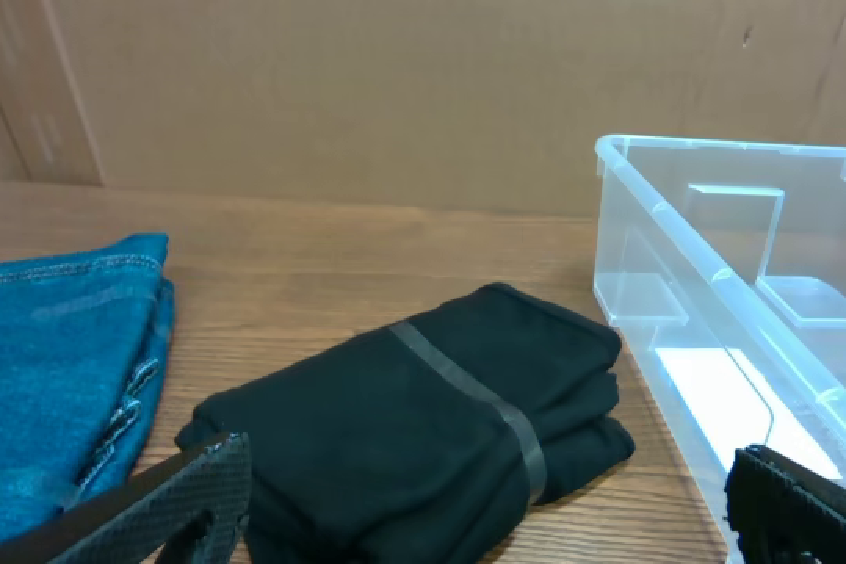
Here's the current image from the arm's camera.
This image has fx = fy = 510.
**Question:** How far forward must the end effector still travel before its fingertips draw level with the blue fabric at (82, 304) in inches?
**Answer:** 8.5

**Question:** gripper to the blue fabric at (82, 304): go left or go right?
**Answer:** left

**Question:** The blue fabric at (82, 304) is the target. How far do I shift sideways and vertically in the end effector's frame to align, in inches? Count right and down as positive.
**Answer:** (-10.5, 3.3)

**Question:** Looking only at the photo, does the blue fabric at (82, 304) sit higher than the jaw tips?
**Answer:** yes

